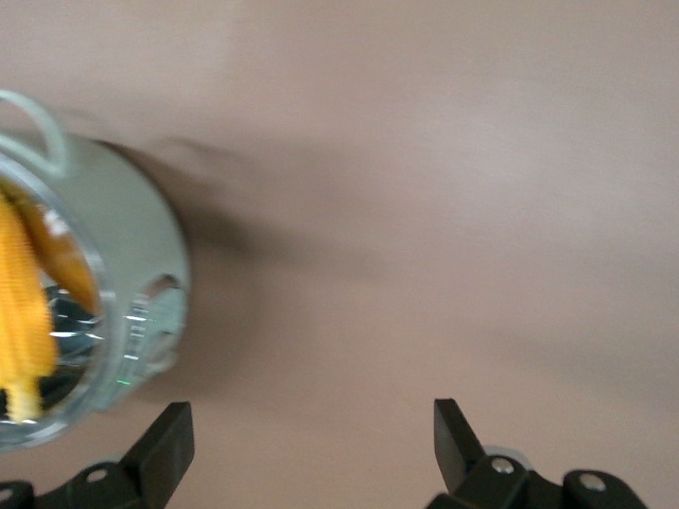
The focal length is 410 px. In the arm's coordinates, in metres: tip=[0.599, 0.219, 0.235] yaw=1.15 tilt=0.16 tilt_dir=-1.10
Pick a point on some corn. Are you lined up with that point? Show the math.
Corn: at (27, 344)
Going straight down, the gripper lands at: (353, 258)
Error right in the picture ≈ -0.229 m
Error up in the picture ≈ -0.034 m
Picture right, in the arm's axes = (cos(yaw), sin(yaw)) = (cos(1.15), sin(1.15)) = (0.408, 0.913)
Picture up, in the arm's axes = (-sin(yaw), cos(yaw)) = (-0.913, 0.408)
Move = error right · picture right + error up · picture up = -0.229 · (0.408, 0.913) + (-0.034) · (-0.913, 0.408) = (-0.062, -0.223) m
Target = tip + move = (0.599, 0.219) + (-0.062, -0.223) = (0.537, -0.004) m
Length of the move = √((-0.062)² + (-0.223)²) = 0.231 m
Lined up (within 0.02 m)? 0.231 ≥ 0.02, so no
